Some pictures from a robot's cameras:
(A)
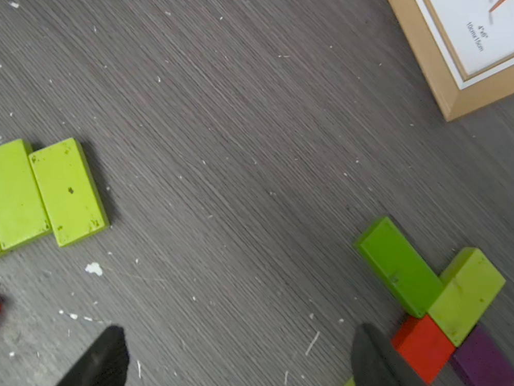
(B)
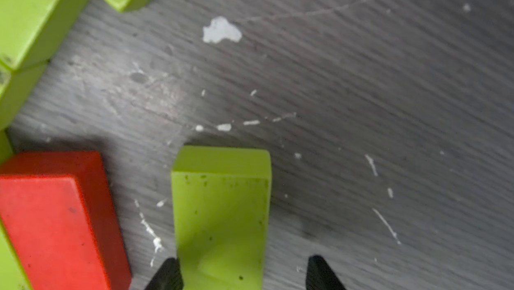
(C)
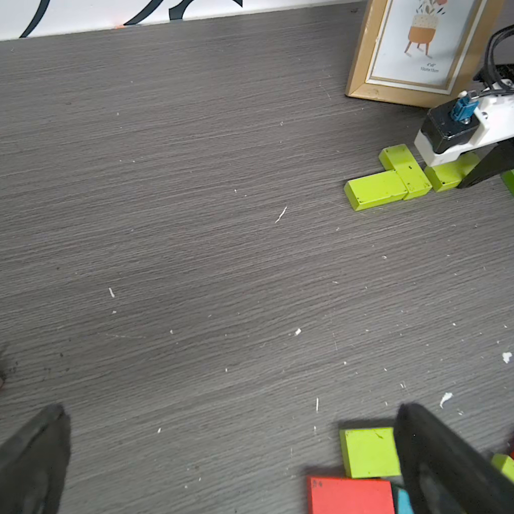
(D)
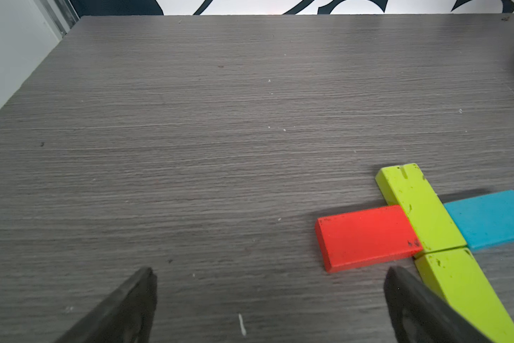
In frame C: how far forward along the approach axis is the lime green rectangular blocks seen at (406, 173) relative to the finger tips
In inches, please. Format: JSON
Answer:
{"result_in": 12}
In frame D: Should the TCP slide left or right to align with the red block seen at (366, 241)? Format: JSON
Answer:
{"result": "right"}
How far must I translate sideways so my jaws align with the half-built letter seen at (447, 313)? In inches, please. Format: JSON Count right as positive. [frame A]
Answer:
{"right_in": 5}
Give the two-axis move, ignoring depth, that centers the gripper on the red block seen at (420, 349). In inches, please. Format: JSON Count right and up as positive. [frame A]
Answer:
{"right_in": 4, "up_in": -5}
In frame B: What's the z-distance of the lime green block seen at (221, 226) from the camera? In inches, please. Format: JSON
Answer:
{"result_in": 3}
